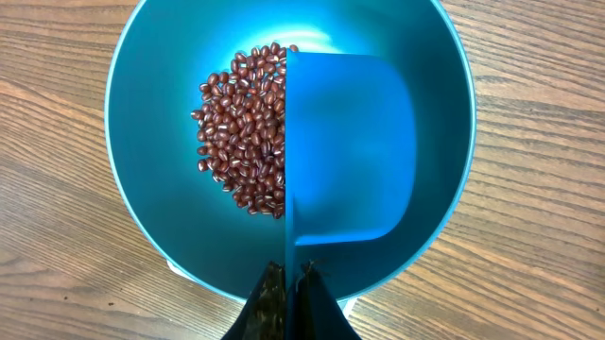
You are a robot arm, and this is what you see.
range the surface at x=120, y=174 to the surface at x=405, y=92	15 centimetres
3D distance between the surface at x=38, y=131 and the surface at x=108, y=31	11 centimetres
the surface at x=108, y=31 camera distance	25 centimetres
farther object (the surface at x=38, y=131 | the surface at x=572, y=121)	the surface at x=38, y=131
